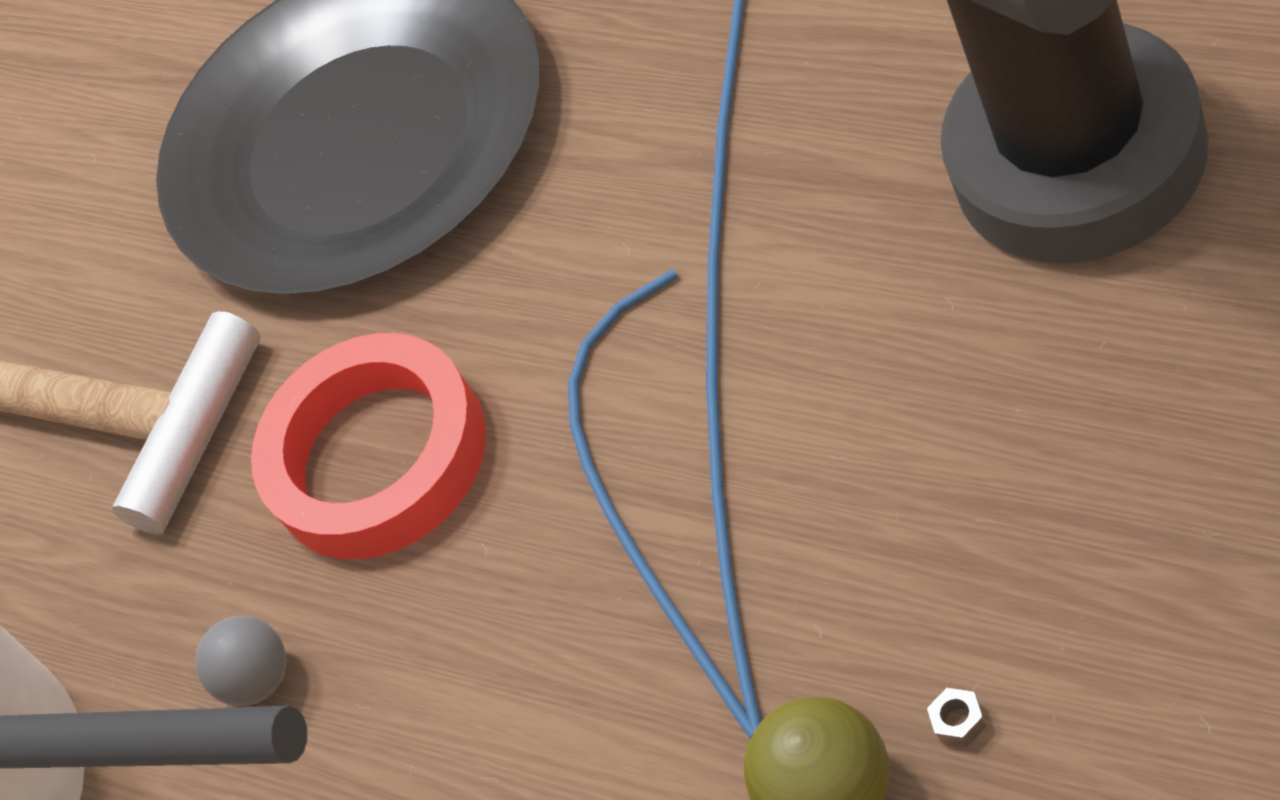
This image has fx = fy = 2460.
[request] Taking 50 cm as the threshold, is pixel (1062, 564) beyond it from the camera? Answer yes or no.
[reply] Yes.
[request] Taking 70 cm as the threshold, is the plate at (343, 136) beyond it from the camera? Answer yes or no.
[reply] Yes.
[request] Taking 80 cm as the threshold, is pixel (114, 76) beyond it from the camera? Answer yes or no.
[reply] Yes.
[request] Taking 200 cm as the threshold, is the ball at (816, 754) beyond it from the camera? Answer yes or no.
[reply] No.
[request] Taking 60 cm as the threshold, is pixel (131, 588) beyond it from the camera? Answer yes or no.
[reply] Yes.
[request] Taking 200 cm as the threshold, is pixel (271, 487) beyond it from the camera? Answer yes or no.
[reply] No.
